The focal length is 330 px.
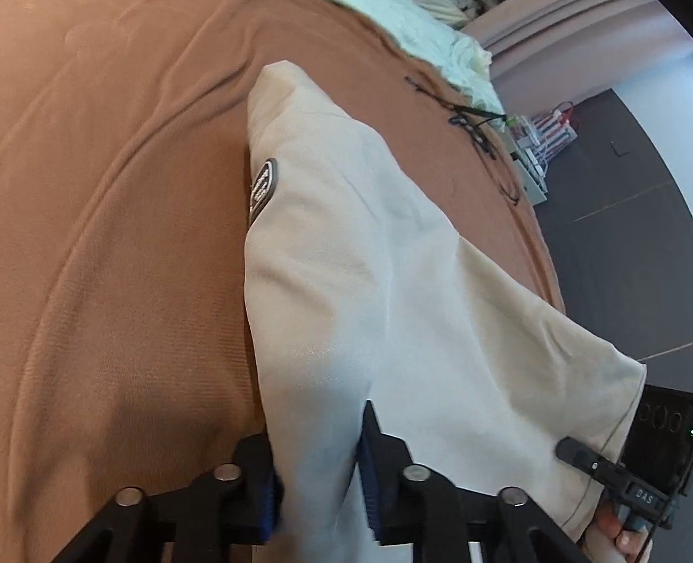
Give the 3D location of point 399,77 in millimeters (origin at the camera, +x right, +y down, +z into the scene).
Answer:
(87, -317, 431)

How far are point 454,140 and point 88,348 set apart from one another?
1.695 ft

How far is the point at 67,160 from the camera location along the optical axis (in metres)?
0.106

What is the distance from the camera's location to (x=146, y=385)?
0.102 meters

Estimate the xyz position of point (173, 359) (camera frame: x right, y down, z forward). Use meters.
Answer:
(-0.069, 0.030, 0.114)

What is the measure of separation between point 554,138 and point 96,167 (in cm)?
176.6

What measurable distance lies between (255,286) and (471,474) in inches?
7.27

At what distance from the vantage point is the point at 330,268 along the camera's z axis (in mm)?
109

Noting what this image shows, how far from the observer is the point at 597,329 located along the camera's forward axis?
3.645 feet

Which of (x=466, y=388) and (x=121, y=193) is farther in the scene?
(x=466, y=388)

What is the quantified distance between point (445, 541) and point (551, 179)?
5.875 feet

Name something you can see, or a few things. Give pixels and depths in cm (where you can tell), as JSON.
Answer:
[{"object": "brown bedspread", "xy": [76, 221], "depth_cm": 10.3}, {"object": "cream folded garment", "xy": [369, 286], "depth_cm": 11.2}, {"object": "pale green blanket", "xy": [396, 3]}]

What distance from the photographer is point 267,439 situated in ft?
0.288

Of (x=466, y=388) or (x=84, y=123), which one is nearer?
(x=84, y=123)

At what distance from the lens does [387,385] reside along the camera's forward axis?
0.169 m

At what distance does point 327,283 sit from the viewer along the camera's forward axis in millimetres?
106

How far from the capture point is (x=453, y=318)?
0.713 ft

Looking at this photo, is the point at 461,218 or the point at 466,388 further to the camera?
the point at 461,218
